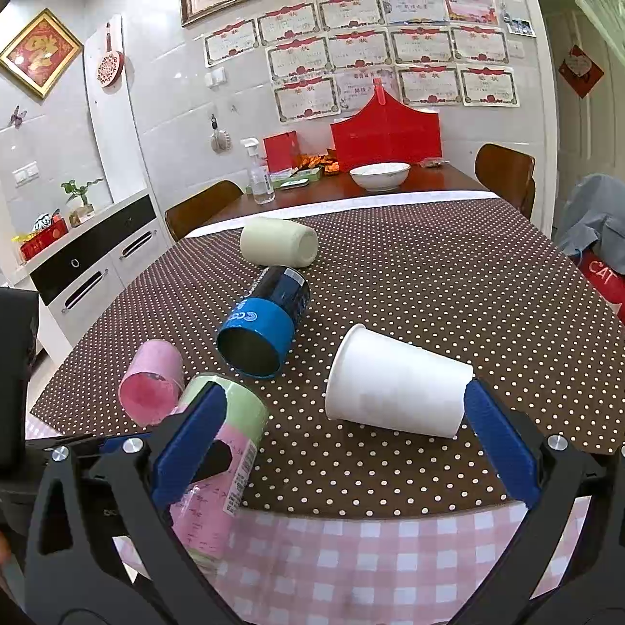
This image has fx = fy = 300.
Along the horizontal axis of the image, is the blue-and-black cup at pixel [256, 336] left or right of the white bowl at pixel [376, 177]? Left.
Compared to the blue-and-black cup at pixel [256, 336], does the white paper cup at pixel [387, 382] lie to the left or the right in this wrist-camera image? Right.
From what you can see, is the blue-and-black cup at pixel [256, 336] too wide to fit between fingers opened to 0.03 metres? Yes.
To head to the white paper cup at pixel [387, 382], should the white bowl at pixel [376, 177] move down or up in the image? Down.
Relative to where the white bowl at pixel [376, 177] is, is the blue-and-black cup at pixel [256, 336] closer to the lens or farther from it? Closer.
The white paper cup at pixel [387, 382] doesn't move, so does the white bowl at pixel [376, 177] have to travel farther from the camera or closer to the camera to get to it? Closer.
